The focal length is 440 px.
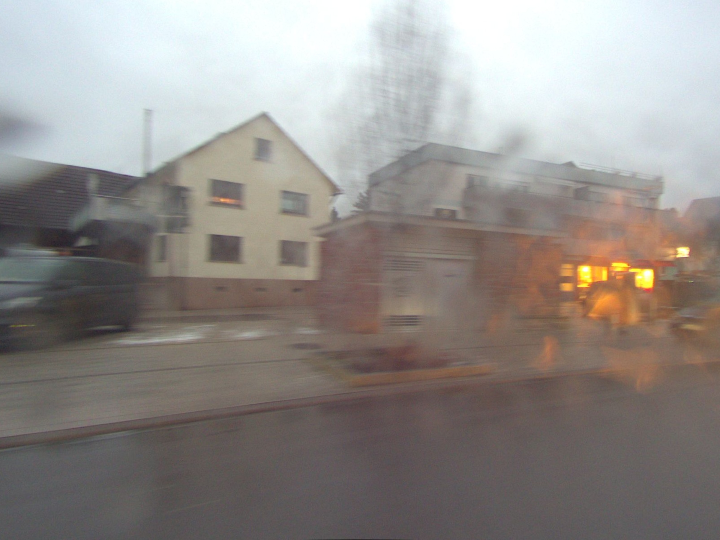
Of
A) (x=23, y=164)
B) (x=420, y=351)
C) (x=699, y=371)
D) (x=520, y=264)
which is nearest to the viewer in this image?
(x=420, y=351)

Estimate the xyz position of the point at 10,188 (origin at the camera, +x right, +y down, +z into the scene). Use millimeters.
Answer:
(-24054, -5349, 30646)

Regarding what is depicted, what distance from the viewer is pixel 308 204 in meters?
25.4

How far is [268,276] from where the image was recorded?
23927 millimetres

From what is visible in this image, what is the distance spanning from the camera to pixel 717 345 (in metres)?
10.4

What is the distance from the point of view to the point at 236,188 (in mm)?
22979

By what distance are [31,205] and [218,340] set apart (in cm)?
2977

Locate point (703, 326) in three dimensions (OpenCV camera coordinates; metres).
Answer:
(8.18, 1.28, 10.50)

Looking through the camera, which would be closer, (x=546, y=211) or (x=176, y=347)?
(x=176, y=347)

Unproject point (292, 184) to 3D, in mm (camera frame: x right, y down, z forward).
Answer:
(-3763, -4596, 24843)

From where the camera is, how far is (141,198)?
82.5ft

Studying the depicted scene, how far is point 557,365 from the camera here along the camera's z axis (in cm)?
798

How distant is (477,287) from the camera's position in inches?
499

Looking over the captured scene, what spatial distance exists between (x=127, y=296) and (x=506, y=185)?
25.6 metres

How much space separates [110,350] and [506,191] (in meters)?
28.0

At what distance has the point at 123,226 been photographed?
25848 millimetres

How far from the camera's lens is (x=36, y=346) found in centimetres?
810

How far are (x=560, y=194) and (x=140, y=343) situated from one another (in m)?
31.5

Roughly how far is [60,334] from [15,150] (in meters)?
31.1

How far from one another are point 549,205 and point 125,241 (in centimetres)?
2836

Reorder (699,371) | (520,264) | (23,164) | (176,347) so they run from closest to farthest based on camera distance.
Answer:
(176,347), (699,371), (520,264), (23,164)

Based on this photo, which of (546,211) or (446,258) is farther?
(546,211)

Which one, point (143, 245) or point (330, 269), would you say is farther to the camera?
point (143, 245)
